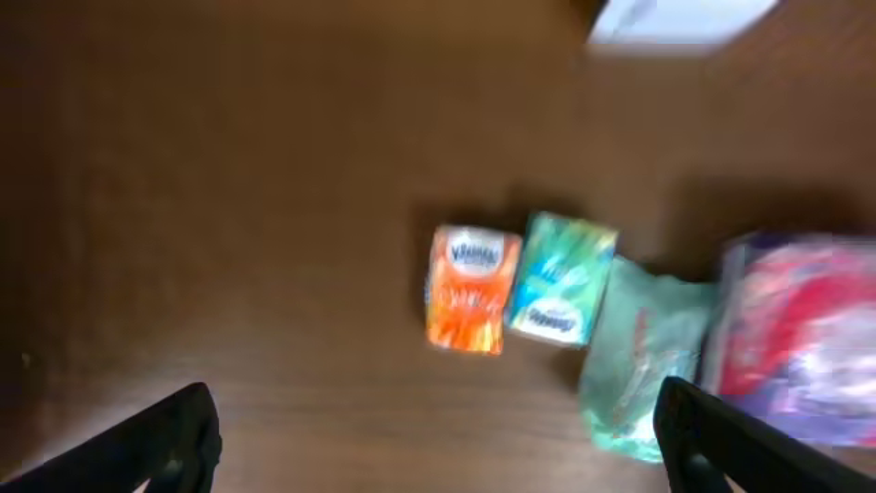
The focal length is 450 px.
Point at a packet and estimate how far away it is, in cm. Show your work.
Position in the image: (475, 252)
Opposite edges: (461, 349), (478, 229)
Span in pixels = √((478 − 461)² + (349 − 229)²) = 121 px
Real span ≈ 7.5 cm
Depth = focal length × real span ÷ span in pixels = 450 × 7.5 ÷ 121 = 27.9 cm
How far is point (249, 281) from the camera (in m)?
0.30
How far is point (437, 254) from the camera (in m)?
0.27
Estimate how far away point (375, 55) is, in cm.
27.9
